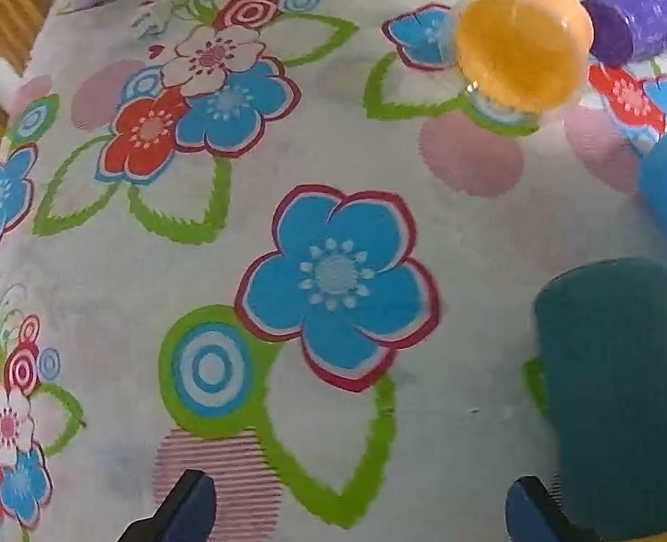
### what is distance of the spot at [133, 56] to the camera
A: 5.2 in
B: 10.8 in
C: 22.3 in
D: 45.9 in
B

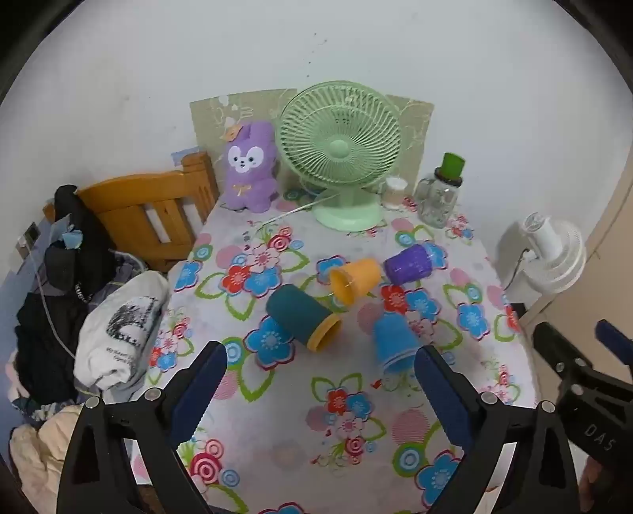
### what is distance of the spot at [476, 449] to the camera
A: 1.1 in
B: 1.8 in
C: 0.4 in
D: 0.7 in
B

